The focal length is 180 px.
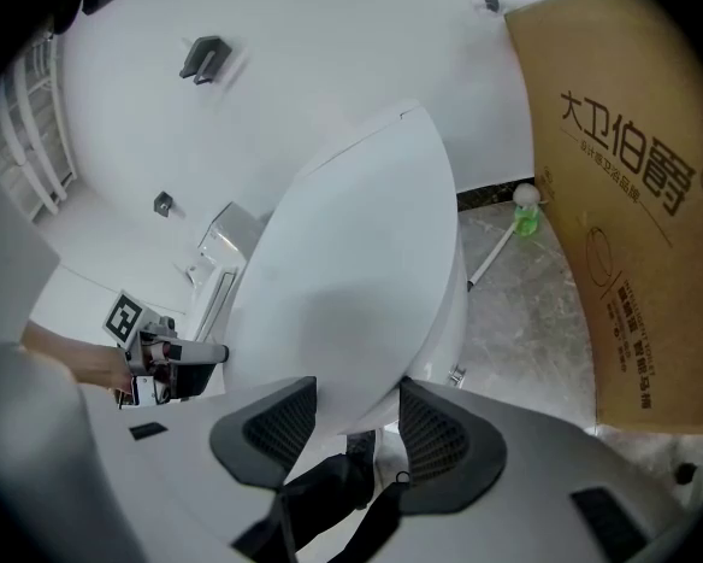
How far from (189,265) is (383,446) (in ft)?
6.321

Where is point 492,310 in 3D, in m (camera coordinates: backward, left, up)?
(-0.457, -0.425, -0.083)

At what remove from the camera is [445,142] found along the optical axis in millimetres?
511

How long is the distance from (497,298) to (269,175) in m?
1.070

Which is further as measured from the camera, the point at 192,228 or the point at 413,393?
the point at 192,228

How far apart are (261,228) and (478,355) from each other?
3.403ft

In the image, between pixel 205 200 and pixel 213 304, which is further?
pixel 205 200

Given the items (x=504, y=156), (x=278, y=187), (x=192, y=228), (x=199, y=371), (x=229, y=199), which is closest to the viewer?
(x=199, y=371)

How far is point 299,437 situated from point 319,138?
2.732 feet

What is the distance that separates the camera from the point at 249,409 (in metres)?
0.061

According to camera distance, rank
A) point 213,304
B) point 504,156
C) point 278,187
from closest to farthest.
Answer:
point 504,156 → point 213,304 → point 278,187

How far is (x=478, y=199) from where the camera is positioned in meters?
0.639

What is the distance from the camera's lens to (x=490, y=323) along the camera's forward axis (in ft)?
1.456

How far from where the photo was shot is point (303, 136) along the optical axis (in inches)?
23.78

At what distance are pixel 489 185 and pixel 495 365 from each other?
66.6 cm

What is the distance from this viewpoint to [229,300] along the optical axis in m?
0.701

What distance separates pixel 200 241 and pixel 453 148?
1.256 meters

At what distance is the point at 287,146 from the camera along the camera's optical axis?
25.44 inches

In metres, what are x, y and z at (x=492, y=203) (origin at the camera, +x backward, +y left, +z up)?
(-0.626, -0.600, 0.343)

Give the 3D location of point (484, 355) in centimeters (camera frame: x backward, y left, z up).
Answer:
(-41.5, -37.2, -20.3)

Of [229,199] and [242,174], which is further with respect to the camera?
[229,199]

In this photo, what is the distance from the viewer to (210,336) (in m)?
0.621

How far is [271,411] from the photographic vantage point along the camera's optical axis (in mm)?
65
